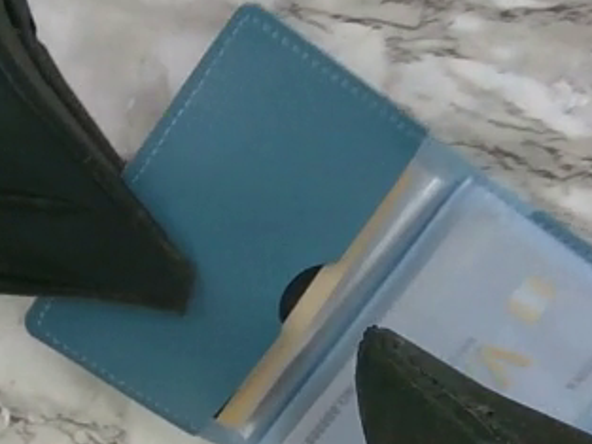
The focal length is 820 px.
From the lens, the surface at (388, 256) is about two hundred seventeen millimetres away.
The surface at (434, 102) has a depth from the camera of two hundred seventy millimetres.
Between the surface at (161, 172) and the surface at (386, 341), the object deeper in the scene is the surface at (161, 172).
The camera's distance to the teal card holder at (288, 172) comes out to two hundred eleven millimetres.
The distance from the camera to the pale card at (513, 320) is two hundred twenty-two millimetres.
From where the picture was taken, the surface at (222, 201) is about two hundred ten millimetres away.
The camera depth at the surface at (572, 373) is two hundred twenty-three millimetres.
